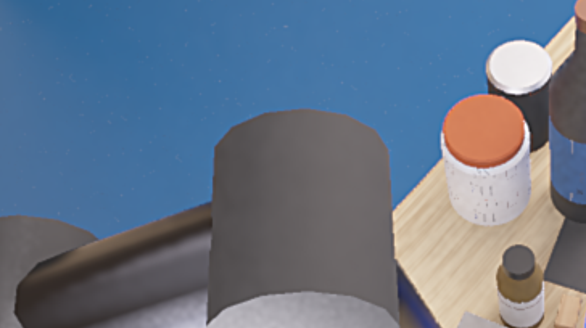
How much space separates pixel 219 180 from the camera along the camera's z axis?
24.82 inches

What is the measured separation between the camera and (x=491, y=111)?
1112 mm

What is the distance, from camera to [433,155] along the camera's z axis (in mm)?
2063

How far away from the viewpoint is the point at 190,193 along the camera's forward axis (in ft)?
6.95

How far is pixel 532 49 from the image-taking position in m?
1.15

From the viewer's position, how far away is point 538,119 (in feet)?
3.84

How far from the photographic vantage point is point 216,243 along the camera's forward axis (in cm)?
61.0

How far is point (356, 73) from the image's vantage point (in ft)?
7.20
